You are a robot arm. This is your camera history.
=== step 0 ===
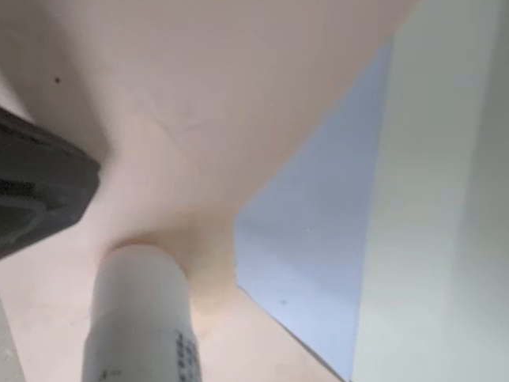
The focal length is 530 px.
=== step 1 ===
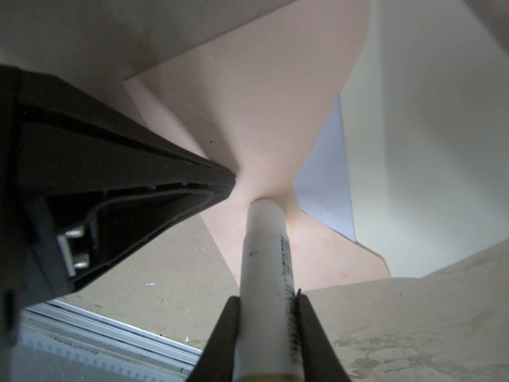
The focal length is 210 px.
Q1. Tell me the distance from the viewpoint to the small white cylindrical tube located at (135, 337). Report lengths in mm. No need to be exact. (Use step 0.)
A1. 100

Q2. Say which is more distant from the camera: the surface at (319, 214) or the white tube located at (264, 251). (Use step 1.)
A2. surface at (319, 214)

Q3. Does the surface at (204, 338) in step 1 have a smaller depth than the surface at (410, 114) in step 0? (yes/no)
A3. no

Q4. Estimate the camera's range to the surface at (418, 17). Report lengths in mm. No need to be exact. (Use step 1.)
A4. 76

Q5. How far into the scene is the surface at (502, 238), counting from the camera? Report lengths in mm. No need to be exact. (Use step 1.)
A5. 118

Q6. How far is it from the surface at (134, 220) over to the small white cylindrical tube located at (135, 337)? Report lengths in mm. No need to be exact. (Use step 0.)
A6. 31

